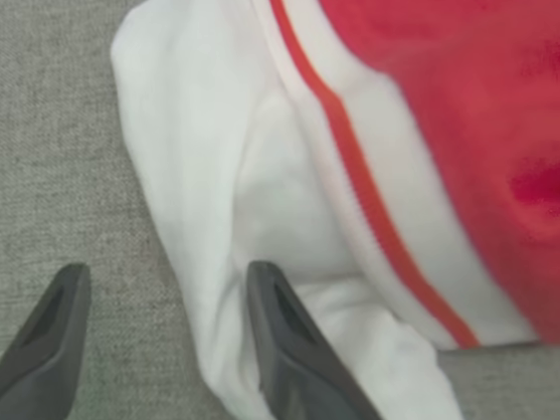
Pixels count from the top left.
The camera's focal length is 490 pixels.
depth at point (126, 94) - 111 mm
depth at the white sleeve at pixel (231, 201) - 98 mm
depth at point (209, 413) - 97 mm
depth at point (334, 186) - 90 mm
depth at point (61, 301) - 82 mm
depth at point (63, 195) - 110 mm
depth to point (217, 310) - 95 mm
